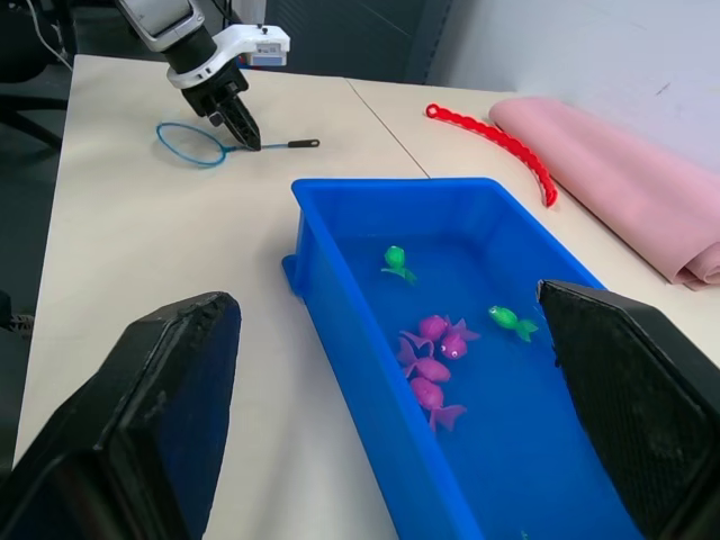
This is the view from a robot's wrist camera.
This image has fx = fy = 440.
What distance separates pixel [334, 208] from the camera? 13.6 inches.
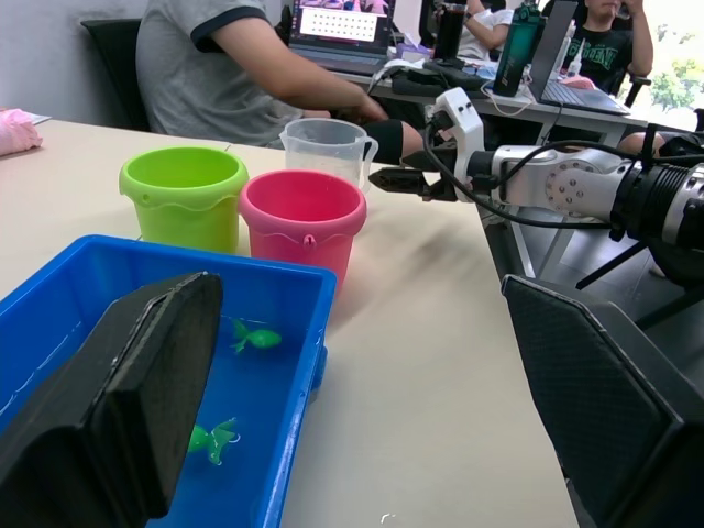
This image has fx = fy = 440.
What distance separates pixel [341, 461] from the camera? 10.7 inches.
